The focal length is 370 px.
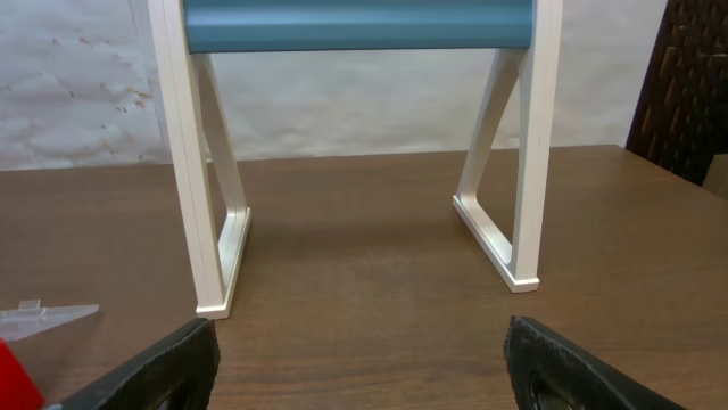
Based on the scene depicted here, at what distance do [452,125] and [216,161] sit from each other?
1.323 ft

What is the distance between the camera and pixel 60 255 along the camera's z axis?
39.9 cm

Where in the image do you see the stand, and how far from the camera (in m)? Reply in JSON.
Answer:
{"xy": [354, 23], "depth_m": 0.274}

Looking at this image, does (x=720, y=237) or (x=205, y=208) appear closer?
(x=205, y=208)

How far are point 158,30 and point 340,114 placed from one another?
1.202 feet

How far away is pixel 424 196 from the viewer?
518mm

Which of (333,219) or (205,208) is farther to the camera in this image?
(333,219)

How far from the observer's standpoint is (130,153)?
0.589m

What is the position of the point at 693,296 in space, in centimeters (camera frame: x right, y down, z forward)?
(31.2, 8.4, 34.9)

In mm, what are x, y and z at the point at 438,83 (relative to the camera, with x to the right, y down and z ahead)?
(123, -199, 600)

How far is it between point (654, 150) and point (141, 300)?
0.867 meters

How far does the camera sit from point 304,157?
24.62 inches

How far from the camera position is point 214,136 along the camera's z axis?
36.3 cm

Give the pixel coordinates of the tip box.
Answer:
(11,370)

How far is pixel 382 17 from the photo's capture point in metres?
0.275

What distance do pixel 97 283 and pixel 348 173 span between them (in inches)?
13.57

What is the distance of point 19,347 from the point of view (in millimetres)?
299

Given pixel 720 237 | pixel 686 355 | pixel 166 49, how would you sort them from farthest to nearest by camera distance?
pixel 720 237
pixel 686 355
pixel 166 49

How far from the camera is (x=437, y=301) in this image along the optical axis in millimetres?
347
